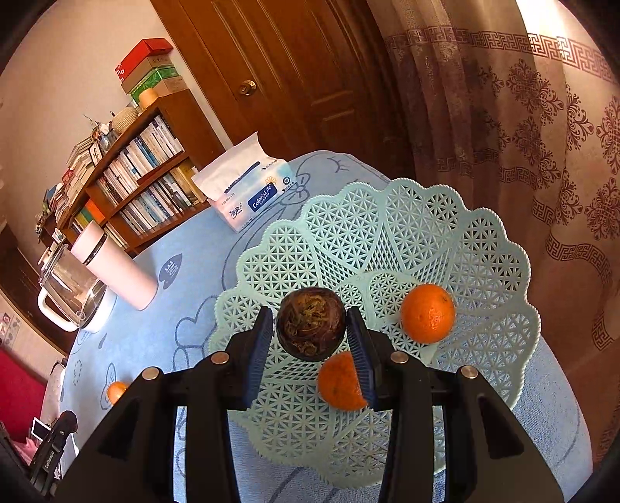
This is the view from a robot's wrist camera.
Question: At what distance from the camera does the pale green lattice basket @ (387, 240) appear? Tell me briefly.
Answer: About 202 mm from the camera.

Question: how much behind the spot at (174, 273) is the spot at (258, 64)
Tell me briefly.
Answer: 402 mm, approximately.

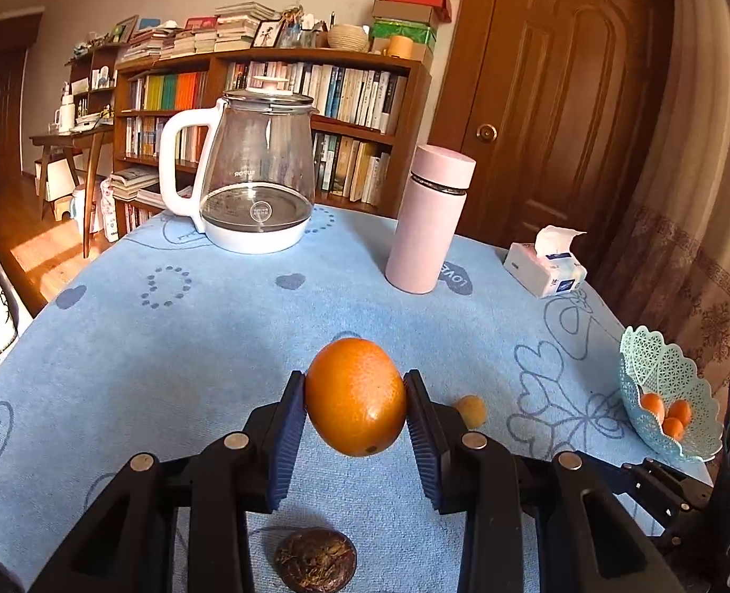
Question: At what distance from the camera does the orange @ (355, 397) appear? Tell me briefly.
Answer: About 101 mm from the camera.

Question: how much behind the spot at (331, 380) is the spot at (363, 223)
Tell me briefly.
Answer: 394 mm, approximately.

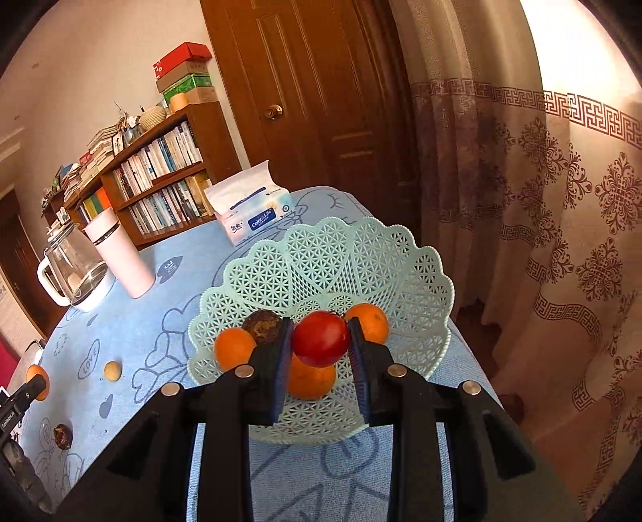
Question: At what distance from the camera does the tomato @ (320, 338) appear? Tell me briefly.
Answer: About 104 mm from the camera.

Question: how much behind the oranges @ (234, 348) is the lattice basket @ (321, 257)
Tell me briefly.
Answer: 97 mm, approximately.

